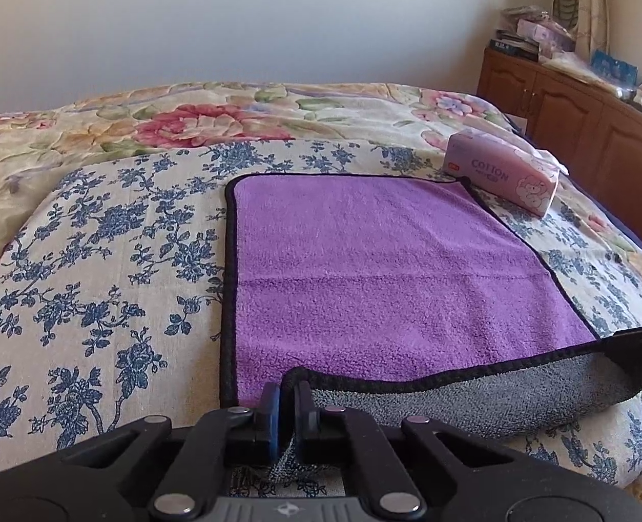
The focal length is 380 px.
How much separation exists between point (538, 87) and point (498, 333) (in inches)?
61.35

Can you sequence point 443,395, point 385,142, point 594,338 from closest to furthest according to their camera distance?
point 443,395 < point 594,338 < point 385,142

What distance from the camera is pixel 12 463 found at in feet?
0.394

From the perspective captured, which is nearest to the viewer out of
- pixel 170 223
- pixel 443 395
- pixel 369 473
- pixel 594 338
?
pixel 369 473

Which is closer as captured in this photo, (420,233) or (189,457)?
(189,457)

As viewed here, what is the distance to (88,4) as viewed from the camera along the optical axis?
1.054 m

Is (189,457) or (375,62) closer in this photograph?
(189,457)

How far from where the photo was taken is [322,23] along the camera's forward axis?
1390 millimetres

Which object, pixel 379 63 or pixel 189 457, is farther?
pixel 379 63

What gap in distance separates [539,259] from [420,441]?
310 millimetres

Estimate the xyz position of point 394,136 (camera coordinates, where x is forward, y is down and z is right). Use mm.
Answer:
(640, -220, 131)

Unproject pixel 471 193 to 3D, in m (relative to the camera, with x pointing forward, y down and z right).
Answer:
(0.428, -0.084, 0.180)

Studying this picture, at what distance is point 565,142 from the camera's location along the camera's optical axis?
1225 millimetres

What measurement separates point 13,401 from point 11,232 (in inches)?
10.37

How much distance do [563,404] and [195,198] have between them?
342 mm

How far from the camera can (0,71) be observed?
3.444ft

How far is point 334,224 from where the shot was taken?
0.326 m

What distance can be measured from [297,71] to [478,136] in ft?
4.140

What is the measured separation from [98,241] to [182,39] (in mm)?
1388

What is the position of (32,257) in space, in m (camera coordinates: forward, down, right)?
(0.253, -0.010, -0.240)

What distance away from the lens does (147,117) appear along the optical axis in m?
0.631

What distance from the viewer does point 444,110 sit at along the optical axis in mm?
874

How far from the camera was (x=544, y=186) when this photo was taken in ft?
1.347
